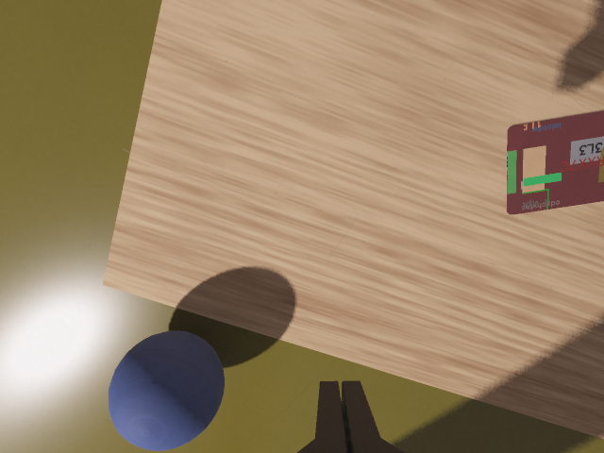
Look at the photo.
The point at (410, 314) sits 0.24 m from the camera.
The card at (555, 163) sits 0.21 m from the camera.
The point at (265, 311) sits 0.24 m from the camera.
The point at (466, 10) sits 0.19 m from the camera.
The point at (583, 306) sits 0.24 m from the camera.
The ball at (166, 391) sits 0.19 m from the camera.
